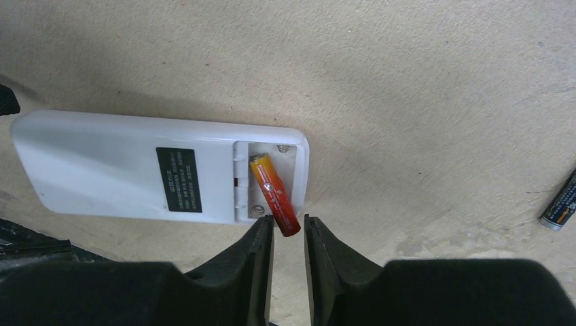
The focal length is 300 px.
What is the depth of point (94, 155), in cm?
13.5
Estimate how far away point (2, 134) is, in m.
0.15
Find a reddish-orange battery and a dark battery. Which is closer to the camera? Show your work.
Reddish-orange battery: pixel (270, 183), depth ≈ 13.6 cm
Dark battery: pixel (558, 212), depth ≈ 16.0 cm
Compare the depths: 13.6 < 16.0
Closer to the camera: reddish-orange battery
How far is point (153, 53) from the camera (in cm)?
13.3
